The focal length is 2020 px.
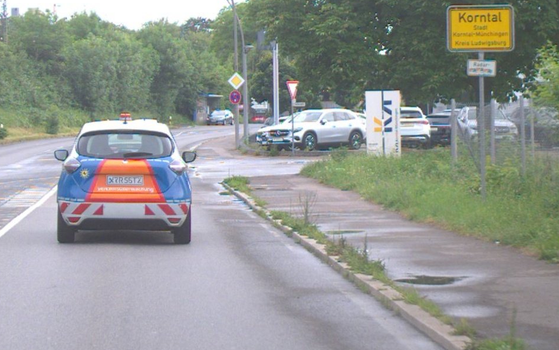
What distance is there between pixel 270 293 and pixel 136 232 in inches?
256

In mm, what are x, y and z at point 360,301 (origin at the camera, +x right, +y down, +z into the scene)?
(699, 1086, 17482)

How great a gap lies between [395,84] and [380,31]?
5.22 meters

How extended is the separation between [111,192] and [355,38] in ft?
101

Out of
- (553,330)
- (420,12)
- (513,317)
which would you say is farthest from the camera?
(420,12)

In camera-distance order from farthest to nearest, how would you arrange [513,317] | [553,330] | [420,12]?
[420,12]
[513,317]
[553,330]

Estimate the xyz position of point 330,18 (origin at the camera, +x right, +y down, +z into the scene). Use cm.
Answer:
(138, -419, 5463)

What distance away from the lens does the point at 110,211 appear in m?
24.5

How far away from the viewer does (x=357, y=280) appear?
19696 mm

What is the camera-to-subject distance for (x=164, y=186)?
24.6 m

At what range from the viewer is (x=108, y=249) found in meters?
24.3

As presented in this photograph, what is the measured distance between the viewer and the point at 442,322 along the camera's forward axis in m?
15.1

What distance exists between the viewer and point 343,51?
54.8 meters

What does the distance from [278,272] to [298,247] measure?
4350 millimetres

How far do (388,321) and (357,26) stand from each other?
38.8 metres

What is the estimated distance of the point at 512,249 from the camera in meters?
23.1

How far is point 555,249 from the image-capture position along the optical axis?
21910 mm

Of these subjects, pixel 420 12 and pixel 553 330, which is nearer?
pixel 553 330

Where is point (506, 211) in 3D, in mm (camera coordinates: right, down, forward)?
(3027, 476, 27209)

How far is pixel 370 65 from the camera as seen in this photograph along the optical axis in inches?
2324

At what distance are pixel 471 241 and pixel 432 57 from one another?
99.5ft
